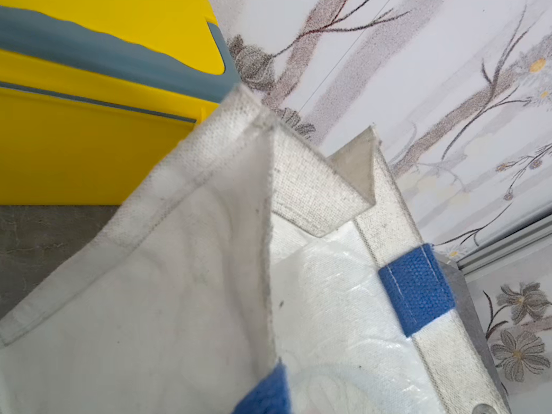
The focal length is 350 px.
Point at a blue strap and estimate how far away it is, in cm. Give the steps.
Location: (417, 287)
Edges: (402, 255), (431, 321)
Size in the image = √((431 − 402)² + (321 − 255)²) = 72 px
True size ≈ 3.9 cm
Depth = focal length × true size ÷ size in the image = 350 × 3.9 ÷ 72 = 19.0 cm
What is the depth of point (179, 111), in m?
0.24
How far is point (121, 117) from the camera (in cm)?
23.0
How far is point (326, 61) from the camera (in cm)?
45.3
